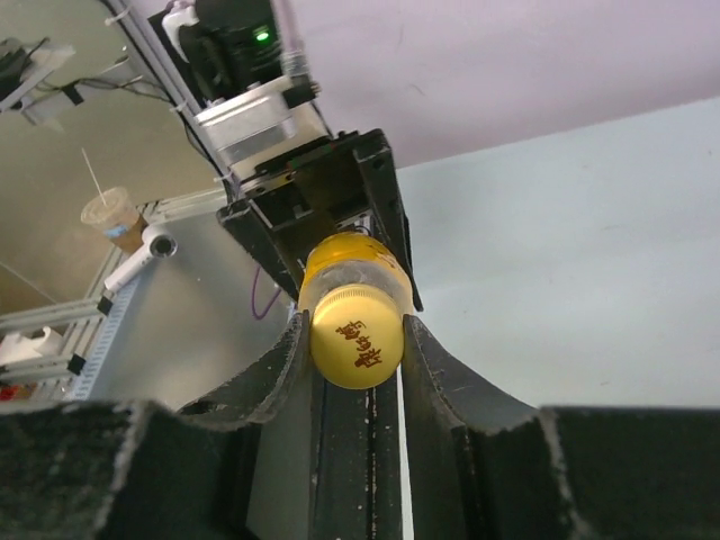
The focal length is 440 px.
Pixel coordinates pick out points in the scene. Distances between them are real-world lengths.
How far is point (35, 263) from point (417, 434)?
58.68 inches

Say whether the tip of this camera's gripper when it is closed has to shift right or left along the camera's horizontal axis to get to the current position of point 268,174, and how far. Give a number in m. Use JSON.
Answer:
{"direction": "left", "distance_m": 0.060}

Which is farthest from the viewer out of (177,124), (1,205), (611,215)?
(1,205)

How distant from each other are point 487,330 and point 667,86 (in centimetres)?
57.9

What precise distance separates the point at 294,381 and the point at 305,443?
13 millimetres

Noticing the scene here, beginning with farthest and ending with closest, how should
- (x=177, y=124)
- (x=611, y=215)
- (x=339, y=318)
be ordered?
(x=177, y=124) → (x=611, y=215) → (x=339, y=318)

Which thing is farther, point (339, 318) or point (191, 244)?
point (191, 244)

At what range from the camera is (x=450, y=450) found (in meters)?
0.052

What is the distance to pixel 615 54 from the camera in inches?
28.56

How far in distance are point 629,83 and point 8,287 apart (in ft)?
5.504

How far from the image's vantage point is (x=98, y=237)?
999 mm

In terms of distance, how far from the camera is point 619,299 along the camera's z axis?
543 mm

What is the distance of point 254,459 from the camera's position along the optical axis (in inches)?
2.03

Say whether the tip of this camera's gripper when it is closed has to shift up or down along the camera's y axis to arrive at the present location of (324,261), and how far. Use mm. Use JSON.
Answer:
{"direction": "up", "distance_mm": 21}

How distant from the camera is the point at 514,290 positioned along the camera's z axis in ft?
1.954

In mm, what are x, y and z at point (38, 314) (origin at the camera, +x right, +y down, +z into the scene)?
(-636, 81, 849)

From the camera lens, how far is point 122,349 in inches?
29.27

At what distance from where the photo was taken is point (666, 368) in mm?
476

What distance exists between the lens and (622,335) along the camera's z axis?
0.512 metres

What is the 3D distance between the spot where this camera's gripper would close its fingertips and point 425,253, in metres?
0.547

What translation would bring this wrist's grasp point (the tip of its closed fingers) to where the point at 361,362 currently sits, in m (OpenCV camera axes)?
(0.000, 0.012, -0.011)

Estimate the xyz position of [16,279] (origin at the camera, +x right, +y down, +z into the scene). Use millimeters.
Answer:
(-1033, 20, 1289)

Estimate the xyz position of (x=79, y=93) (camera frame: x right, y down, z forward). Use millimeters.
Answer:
(-478, -299, 728)

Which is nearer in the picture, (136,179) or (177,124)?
(177,124)

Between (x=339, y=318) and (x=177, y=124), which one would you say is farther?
(x=177, y=124)

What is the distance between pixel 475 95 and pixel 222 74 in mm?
622

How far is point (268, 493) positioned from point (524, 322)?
545 millimetres
